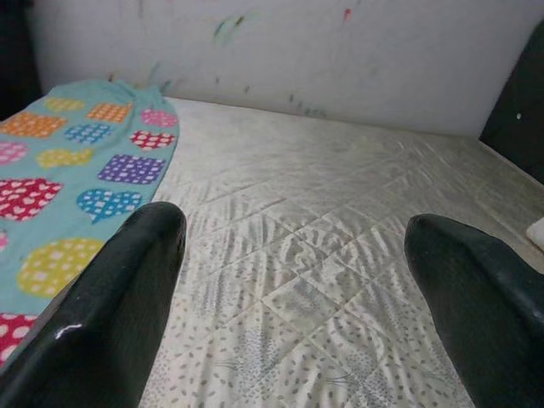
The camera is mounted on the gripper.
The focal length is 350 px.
Q: am i right that the point at (351, 178) is further from camera than the point at (340, 224)
1) Yes 2) No
A: 1
Q: Depth comparison between the point at (519, 172) and the point at (394, 371): which is farther?
1) the point at (519, 172) 2) the point at (394, 371)
A: 1
Q: How far from the camera would you say the point at (58, 92) is?
1) 57 cm 2) 116 cm
A: 2
Q: Tell me the distance from the camera to the point at (223, 189).
1) 178 cm 2) 84 cm 3) 40 cm
A: 2
Q: What depth does the camera see the point at (270, 247) at?
1) 46 cm 2) 69 cm
A: 2
